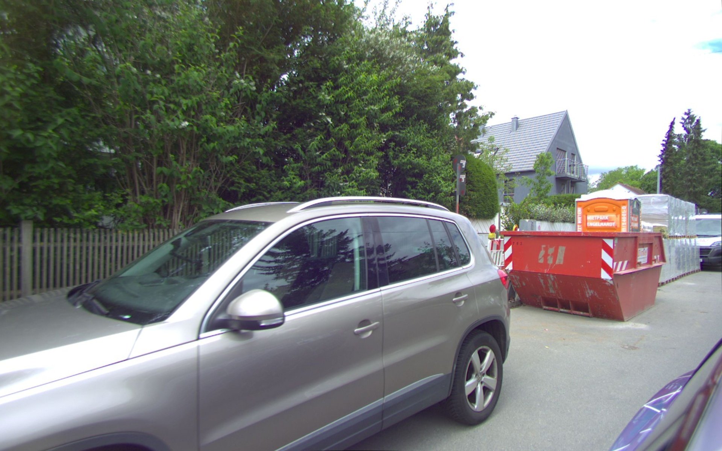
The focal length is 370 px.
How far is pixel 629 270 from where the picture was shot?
5.78 meters

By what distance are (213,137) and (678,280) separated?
42.1 feet

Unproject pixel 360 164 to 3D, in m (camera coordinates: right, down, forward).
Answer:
(0.07, -1.03, 6.94)

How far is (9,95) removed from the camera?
4.23 metres

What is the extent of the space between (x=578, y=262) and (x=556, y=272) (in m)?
0.40

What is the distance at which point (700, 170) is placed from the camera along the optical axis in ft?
138

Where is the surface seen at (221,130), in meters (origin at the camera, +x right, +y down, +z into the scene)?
(-1.79, -1.17, 4.98)

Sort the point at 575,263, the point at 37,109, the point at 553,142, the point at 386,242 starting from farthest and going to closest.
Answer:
the point at 553,142
the point at 575,263
the point at 37,109
the point at 386,242

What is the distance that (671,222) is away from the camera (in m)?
10.5

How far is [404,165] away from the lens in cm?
765

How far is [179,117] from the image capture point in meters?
4.52

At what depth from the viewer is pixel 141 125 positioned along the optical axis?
455cm

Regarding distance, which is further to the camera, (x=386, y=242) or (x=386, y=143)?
(x=386, y=143)

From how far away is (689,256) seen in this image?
12441 millimetres

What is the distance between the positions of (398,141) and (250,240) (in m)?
6.45

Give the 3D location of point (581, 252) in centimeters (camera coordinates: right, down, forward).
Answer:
(356, 48, 590)

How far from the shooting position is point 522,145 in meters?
32.0

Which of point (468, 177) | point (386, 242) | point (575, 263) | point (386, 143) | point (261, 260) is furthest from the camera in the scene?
point (468, 177)

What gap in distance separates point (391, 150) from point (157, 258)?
18.8ft

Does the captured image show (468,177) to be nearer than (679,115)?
Yes

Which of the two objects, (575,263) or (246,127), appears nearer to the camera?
(246,127)

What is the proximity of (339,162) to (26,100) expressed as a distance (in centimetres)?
436

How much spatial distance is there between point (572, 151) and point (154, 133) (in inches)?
1408
